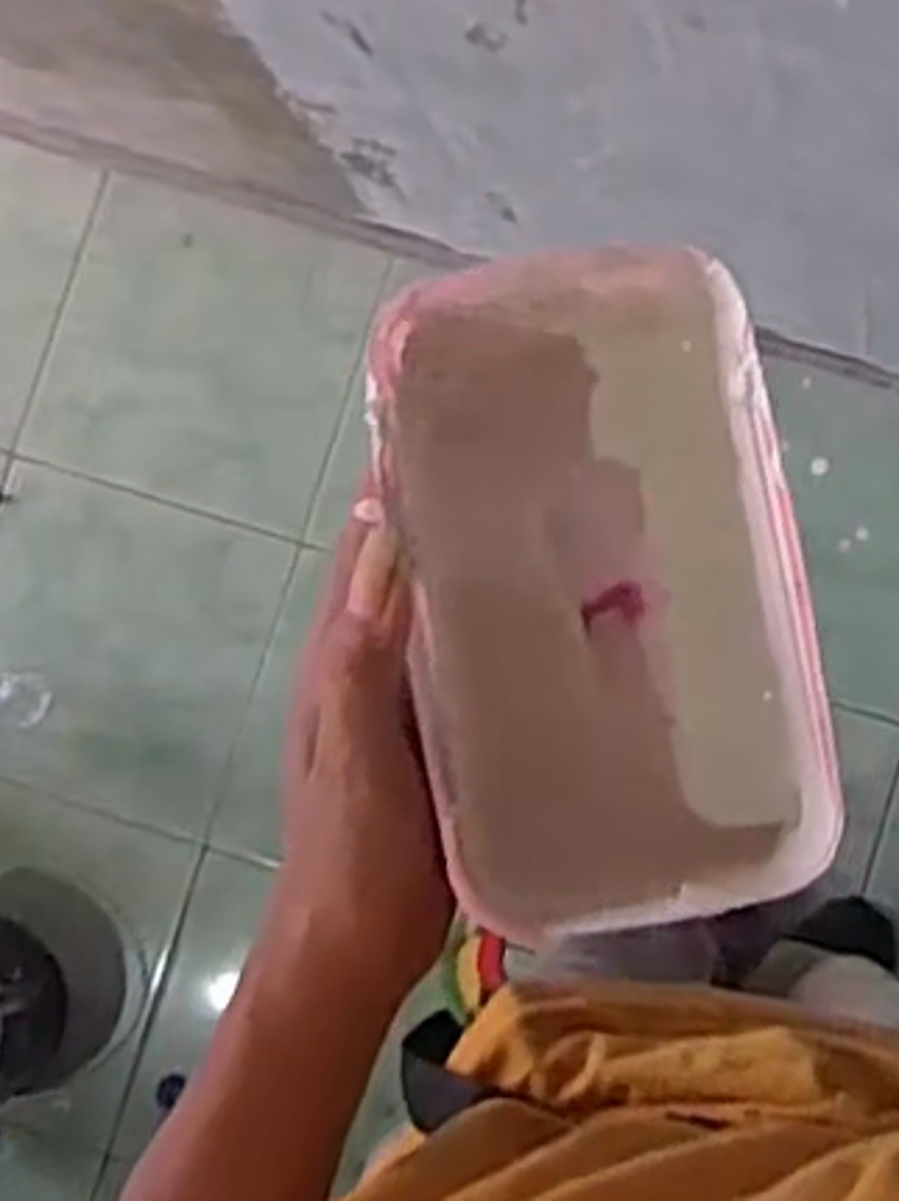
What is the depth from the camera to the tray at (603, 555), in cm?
47.4
